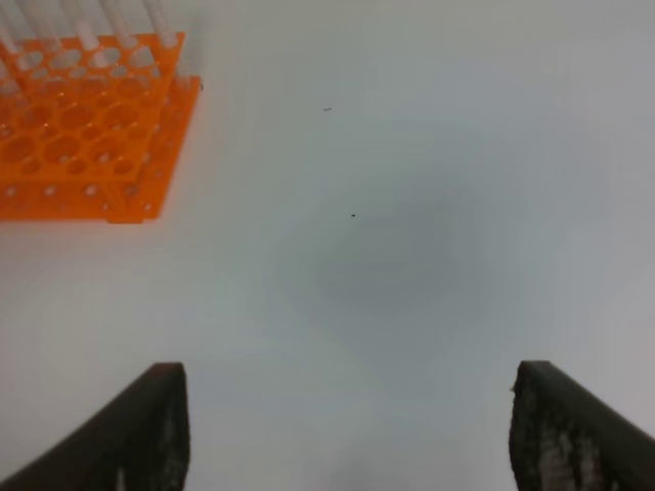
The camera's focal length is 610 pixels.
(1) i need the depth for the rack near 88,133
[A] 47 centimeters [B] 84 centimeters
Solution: A
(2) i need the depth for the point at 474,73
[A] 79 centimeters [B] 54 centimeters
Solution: B
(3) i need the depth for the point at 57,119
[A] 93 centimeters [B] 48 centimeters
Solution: B
